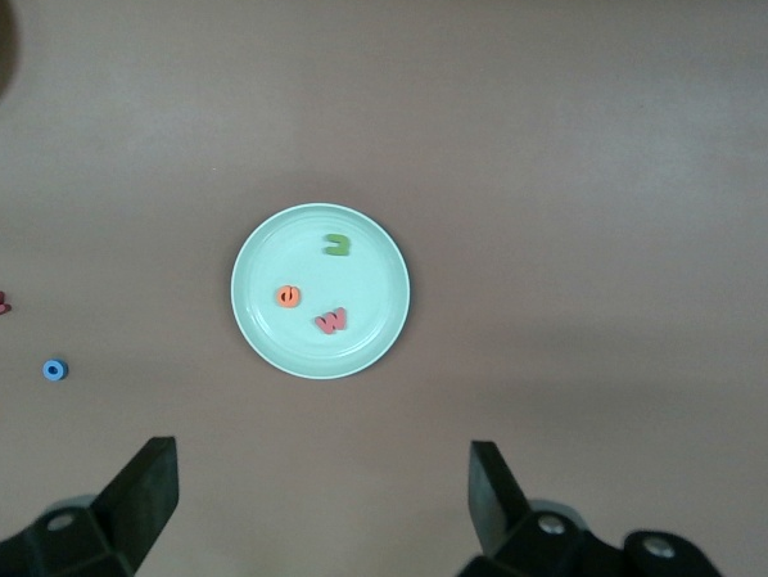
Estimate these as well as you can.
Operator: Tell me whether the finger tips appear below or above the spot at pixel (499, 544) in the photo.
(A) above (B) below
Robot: (A) above
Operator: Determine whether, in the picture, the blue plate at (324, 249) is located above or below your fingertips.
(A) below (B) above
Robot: (B) above
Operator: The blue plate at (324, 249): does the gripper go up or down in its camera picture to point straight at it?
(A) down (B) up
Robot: (B) up
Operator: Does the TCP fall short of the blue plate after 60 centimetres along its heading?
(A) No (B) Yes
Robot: (A) No
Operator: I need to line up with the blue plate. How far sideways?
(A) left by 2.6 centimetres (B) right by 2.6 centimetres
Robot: (A) left by 2.6 centimetres
